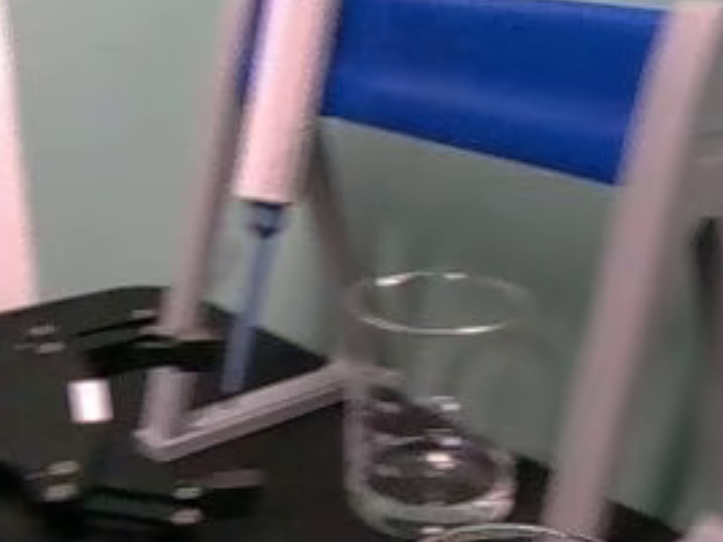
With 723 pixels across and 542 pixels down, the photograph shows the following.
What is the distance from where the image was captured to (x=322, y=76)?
20.77 inches

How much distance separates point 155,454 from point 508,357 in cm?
21.9

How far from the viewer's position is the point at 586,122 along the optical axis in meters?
0.416

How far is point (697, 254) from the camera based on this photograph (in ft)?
1.416

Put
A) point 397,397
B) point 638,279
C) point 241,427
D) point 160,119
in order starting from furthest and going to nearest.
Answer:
point 160,119 → point 241,427 → point 397,397 → point 638,279

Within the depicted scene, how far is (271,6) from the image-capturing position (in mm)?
521

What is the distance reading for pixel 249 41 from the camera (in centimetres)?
55.0

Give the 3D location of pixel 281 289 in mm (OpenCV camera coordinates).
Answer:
(-56, 14, 781)

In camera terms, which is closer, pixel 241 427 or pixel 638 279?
pixel 638 279

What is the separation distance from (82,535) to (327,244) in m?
0.319

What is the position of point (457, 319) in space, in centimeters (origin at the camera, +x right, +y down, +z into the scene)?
(5.1, 2.6, 56.0)

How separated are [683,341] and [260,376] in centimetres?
31.0

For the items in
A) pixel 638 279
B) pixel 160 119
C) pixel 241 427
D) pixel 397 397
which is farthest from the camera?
pixel 160 119

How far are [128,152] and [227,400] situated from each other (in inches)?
13.13

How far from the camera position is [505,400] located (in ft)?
1.730

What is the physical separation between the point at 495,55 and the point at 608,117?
2.62 inches

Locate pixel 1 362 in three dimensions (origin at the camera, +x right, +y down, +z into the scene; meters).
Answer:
(-0.130, 0.034, 0.399)

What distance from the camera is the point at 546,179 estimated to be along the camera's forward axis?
1.892ft

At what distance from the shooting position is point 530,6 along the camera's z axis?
44.1 cm

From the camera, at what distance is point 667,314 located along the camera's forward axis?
1.684 feet

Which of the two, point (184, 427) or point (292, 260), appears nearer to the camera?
point (184, 427)

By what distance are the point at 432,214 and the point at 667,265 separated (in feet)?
0.893

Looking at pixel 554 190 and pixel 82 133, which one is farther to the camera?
pixel 82 133
